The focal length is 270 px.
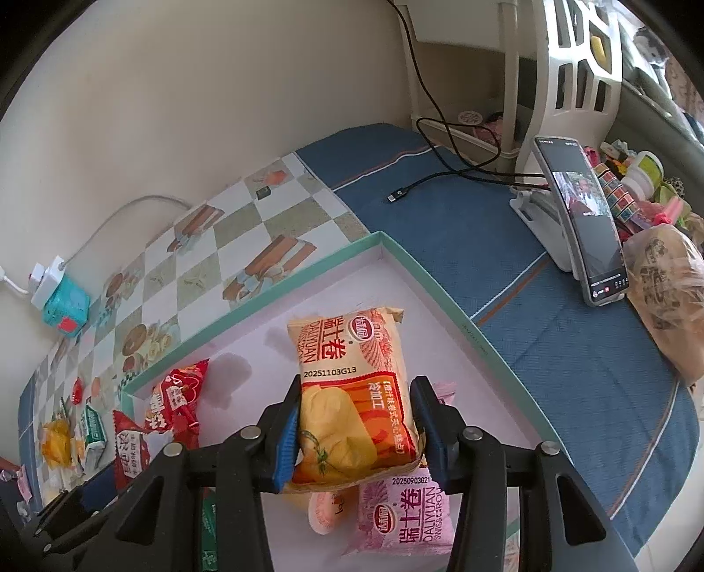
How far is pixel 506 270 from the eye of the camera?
0.215 meters

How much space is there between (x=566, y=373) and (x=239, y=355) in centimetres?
26.8

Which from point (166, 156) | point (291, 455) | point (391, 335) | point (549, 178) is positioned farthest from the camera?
point (166, 156)

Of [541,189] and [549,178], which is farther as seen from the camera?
[541,189]

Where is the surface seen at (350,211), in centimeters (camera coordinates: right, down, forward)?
(-0.6, -10.8, 28.4)

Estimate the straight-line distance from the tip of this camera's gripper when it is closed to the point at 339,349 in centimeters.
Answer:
3.3

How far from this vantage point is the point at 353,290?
226mm

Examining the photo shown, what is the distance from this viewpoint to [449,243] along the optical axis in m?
0.240

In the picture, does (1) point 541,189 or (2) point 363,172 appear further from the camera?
(2) point 363,172

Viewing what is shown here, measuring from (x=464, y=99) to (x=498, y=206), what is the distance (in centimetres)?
40.7

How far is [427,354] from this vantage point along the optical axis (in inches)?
7.39

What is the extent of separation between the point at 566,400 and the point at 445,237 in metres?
0.182

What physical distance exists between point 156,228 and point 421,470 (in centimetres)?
49.9

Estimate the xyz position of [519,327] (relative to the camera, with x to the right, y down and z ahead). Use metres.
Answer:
(0.129, 0.014, 0.186)

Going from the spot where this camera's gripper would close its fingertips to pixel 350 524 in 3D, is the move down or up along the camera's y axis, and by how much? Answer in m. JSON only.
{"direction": "down", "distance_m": 0.101}

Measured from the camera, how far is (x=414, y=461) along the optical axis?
8.4cm

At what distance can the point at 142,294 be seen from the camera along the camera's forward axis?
0.290 meters

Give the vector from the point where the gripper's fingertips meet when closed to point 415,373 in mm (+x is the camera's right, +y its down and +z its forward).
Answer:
(40, 8, 53)

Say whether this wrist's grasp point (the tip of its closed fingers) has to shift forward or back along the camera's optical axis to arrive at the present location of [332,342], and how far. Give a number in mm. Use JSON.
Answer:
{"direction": "back", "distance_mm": 21}

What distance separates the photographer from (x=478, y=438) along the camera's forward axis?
0.071 metres

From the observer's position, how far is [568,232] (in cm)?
17.4

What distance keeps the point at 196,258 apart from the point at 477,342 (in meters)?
0.325

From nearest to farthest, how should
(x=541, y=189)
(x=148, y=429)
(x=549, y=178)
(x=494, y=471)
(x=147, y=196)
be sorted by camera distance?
1. (x=494, y=471)
2. (x=148, y=429)
3. (x=549, y=178)
4. (x=541, y=189)
5. (x=147, y=196)

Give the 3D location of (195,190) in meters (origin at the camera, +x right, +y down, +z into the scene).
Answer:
(-0.267, -0.199, 0.359)

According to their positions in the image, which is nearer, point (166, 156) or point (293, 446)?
point (293, 446)

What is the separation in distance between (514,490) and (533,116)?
13.43 inches

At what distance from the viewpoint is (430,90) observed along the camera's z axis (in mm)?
382
